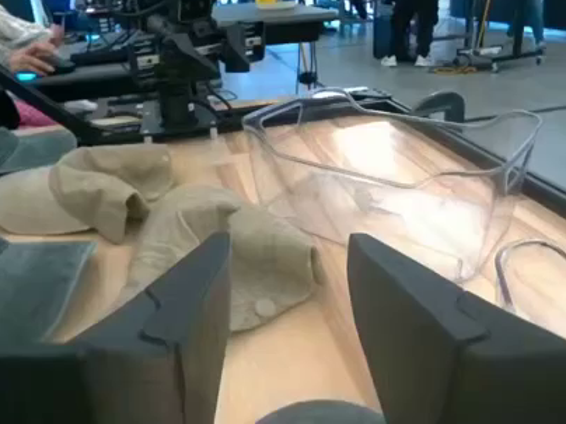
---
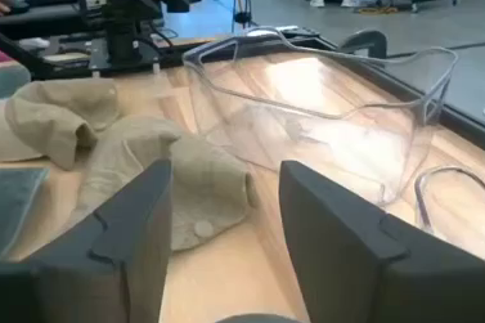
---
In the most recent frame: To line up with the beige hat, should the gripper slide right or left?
left
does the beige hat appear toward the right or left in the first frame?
left
